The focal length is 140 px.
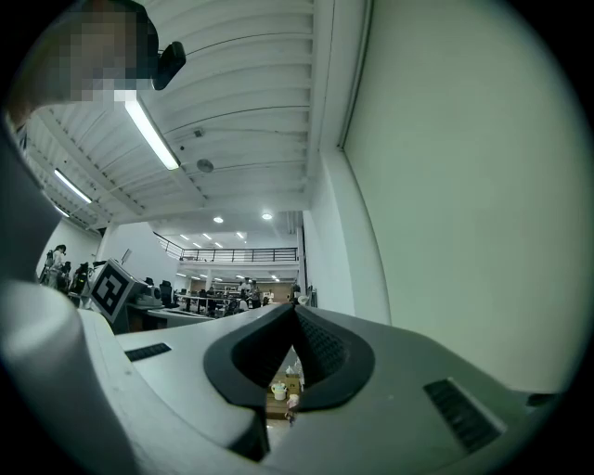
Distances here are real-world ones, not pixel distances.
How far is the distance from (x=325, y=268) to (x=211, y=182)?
78.15 inches

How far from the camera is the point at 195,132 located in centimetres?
113.5

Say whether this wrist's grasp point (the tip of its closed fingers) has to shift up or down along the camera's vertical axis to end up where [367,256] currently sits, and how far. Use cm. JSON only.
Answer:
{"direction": "down", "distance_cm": 7.2}

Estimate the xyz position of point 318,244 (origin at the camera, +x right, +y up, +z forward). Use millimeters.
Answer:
(300, -109, 1613)

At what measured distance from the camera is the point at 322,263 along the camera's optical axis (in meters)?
1.429

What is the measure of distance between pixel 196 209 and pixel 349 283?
251.9cm

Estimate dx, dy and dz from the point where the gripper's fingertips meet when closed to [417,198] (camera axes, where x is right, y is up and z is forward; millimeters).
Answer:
(511, 204, 343)

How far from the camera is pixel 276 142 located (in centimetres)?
140.1

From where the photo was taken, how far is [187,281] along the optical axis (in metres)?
4.191

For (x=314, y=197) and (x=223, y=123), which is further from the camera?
(x=314, y=197)

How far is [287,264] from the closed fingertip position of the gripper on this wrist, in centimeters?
405.5

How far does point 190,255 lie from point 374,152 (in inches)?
215.92

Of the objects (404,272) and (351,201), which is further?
(351,201)

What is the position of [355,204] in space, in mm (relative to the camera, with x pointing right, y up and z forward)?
(435, 212, 911)

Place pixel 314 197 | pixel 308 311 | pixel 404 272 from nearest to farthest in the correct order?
pixel 308 311 < pixel 404 272 < pixel 314 197

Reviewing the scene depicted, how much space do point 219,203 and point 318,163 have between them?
1704 mm

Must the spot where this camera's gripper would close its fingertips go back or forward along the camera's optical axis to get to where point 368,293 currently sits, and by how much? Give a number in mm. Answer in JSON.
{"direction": "forward", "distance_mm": 567}

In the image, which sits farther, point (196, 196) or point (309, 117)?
point (196, 196)

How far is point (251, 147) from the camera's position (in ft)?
4.712

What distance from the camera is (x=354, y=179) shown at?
39.90 inches

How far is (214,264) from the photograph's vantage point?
4138 millimetres

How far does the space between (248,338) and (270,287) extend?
4.355 meters

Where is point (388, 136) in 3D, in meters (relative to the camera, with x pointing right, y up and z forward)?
(0.492, 0.508, 0.553)

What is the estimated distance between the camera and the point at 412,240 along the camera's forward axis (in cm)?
49.4

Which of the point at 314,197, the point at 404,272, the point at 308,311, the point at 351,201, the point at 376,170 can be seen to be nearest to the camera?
the point at 308,311

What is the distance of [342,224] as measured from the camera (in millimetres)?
850

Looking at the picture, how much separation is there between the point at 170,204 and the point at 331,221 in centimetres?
289.8
